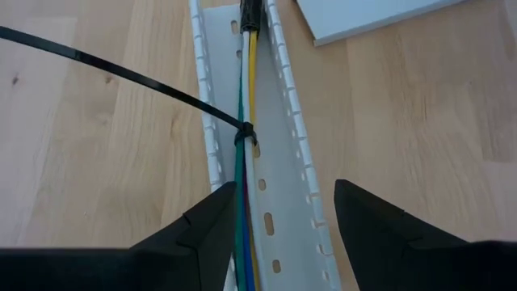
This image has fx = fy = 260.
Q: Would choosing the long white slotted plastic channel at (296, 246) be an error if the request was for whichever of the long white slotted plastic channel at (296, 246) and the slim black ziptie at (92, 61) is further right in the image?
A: no
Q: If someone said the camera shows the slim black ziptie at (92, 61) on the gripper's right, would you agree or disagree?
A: disagree
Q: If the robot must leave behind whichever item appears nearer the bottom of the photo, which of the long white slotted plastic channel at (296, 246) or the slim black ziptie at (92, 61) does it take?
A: the slim black ziptie
